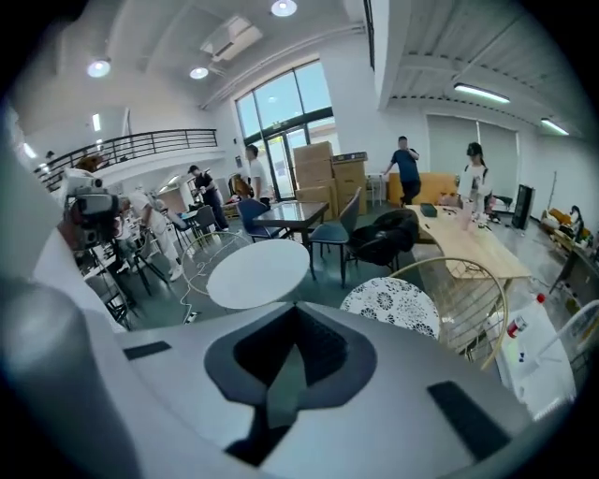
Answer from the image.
Looking through the camera, the spot at pixel (399, 123) is about 2.40 m away.
In this image, the depth of the cushion at (392, 304) is roughly 0.51 m.
The spot at pixel (344, 165) and the spot at pixel (413, 164) sit about 1.61 m from each other.
The estimated depth of the spot at pixel (260, 132) from the camera is 4.07 m.
The camera is separated from the spot at pixel (344, 165) by 2.45 m.
The spot at pixel (328, 150) sits 2.38 m from the camera.
The spot at pixel (413, 164) sits 2.36 m from the camera.
Given the spot at pixel (377, 169) and the spot at pixel (375, 285), the farther one from the lens is the spot at pixel (377, 169).
